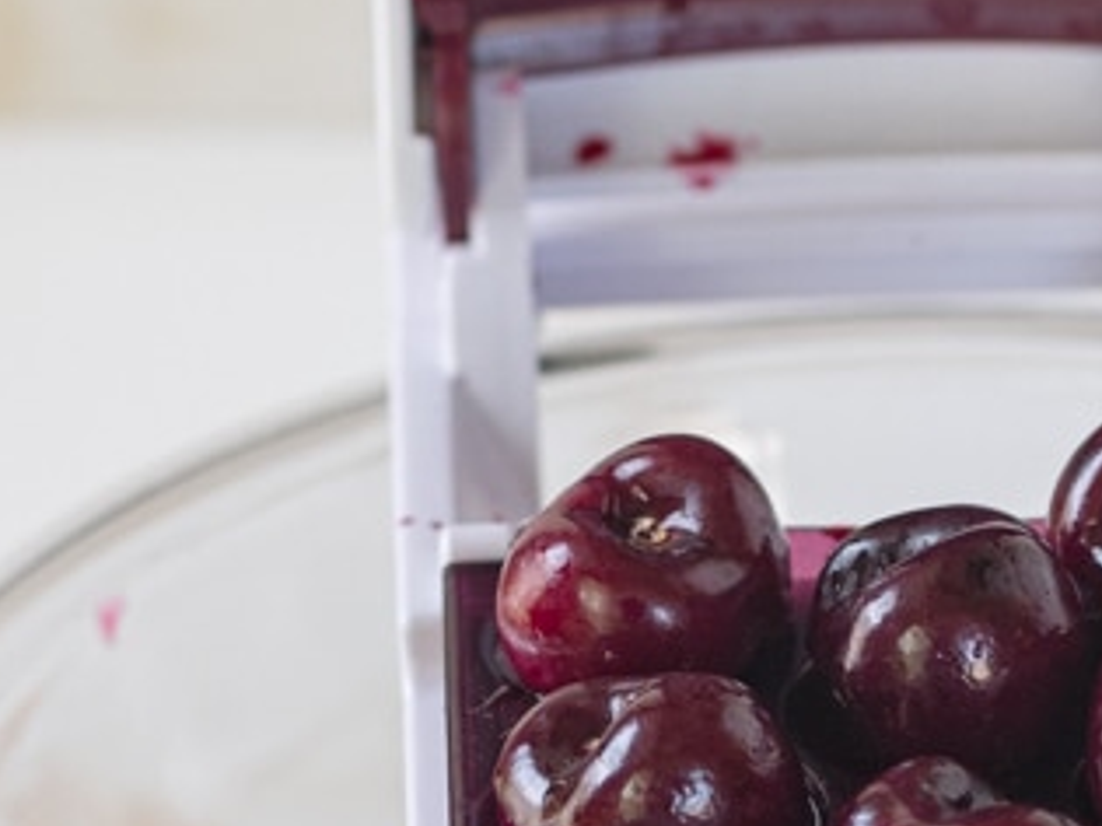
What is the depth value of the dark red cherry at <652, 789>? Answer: Approximately 0.448 m.
